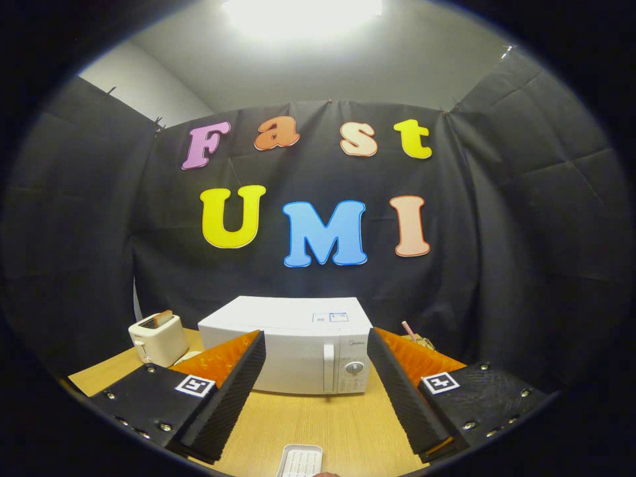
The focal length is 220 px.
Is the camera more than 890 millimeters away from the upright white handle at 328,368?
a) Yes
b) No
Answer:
b)
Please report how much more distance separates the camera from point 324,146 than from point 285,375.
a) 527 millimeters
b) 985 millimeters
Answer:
a)
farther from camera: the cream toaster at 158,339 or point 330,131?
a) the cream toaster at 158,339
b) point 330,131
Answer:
b)
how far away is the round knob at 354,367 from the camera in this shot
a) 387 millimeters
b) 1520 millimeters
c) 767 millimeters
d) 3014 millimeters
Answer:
a)
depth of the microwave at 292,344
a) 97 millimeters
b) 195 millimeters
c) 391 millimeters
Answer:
c)
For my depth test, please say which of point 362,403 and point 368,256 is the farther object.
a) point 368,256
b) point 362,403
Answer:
a)
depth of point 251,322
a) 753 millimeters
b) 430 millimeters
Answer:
b)
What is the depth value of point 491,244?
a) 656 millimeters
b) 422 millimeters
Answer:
a)
